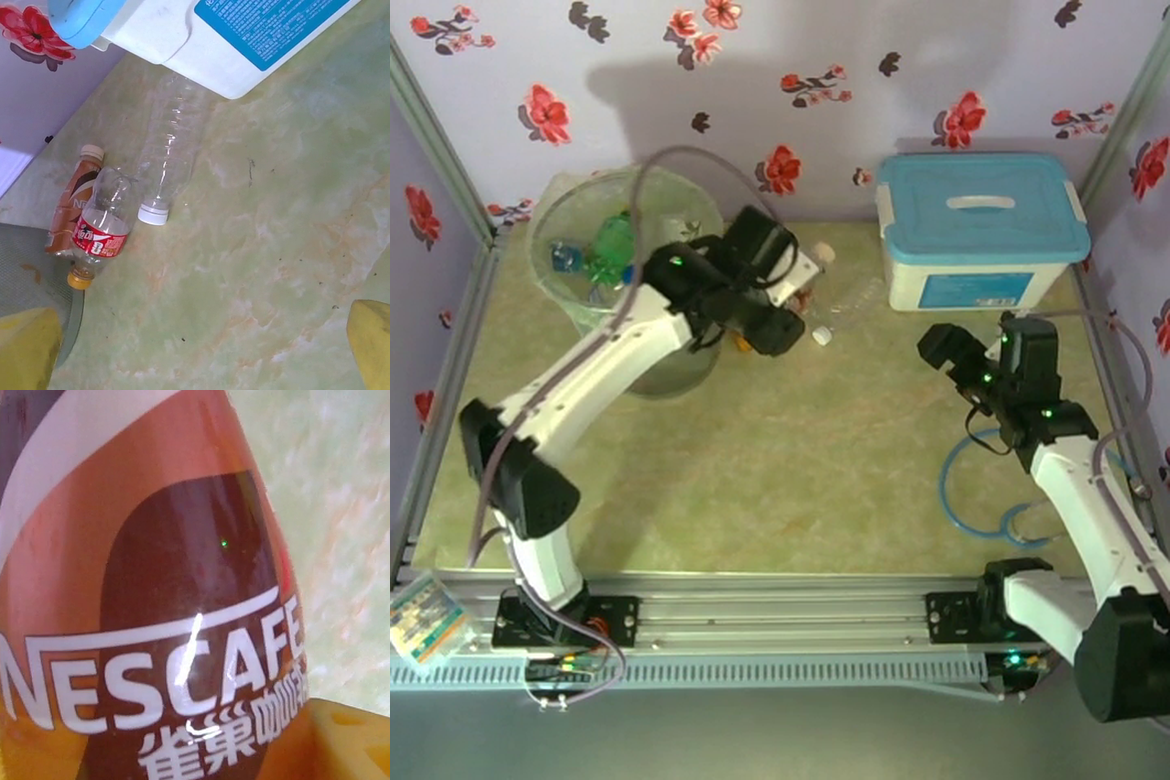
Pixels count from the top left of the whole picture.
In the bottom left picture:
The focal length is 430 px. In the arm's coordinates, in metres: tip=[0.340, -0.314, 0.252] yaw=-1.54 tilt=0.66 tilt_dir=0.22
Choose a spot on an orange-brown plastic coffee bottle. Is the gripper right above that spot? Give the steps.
Orange-brown plastic coffee bottle: pixel (145, 576)
Going straight down, the gripper lands at: (171, 688)
Offset right in the image ~ 0.002 m
Offset up in the image ~ 0.022 m
Image right, in the arm's axes = (cos(yaw), sin(yaw)) = (cos(-1.54), sin(-1.54)) = (0.031, -1.000)
Image up, in the arm's axes = (-sin(yaw), cos(yaw)) = (1.000, 0.031)
Move = offset right * image right + offset up * image up = 0.002 * (0.031, -1.000) + 0.022 * (1.000, 0.031) = (0.022, -0.001) m
Target = tip + move = (0.340, -0.314) + (0.022, -0.001) = (0.362, -0.315) m
Distance to move = sqrt(0.022**2 + (-0.001)**2) = 0.022 m
Lined up (within 0.02 m)? 0.022 >= 0.02, so no
